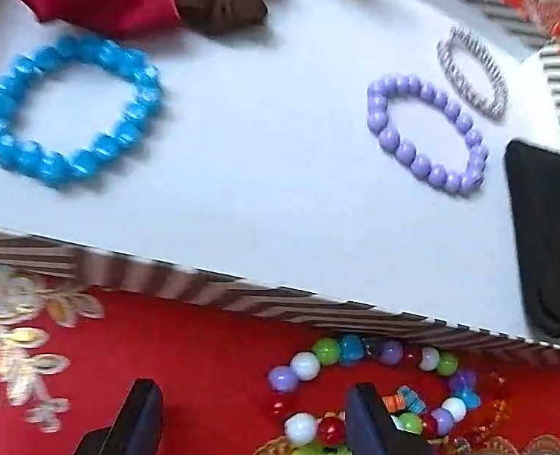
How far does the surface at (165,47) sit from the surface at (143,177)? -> 6.2cm.
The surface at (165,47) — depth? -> 17.3cm.
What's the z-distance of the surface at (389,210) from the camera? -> 18.6cm.
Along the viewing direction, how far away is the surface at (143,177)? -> 14.9cm.
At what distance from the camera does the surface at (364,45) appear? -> 22.1cm.
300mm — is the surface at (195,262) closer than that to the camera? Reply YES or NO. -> YES.
